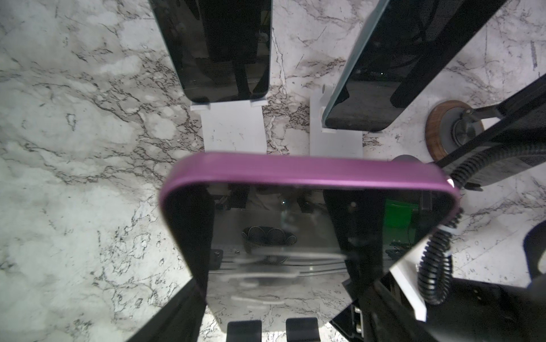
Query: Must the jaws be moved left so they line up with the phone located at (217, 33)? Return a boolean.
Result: True
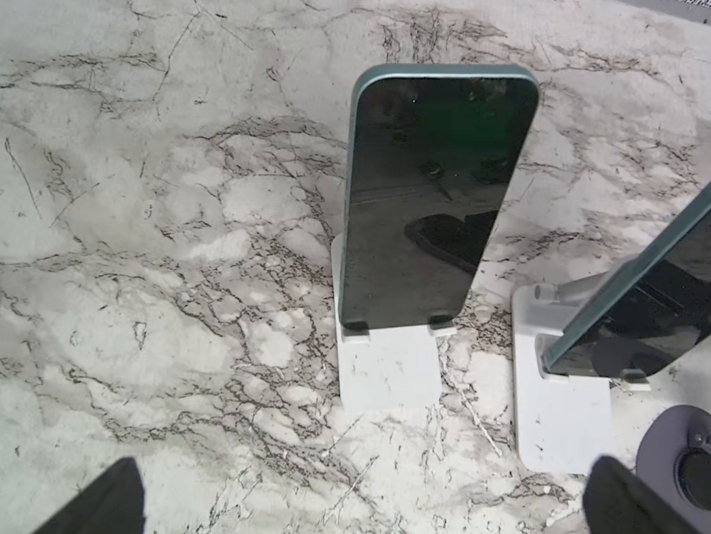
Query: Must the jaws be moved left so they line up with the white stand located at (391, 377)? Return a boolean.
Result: False
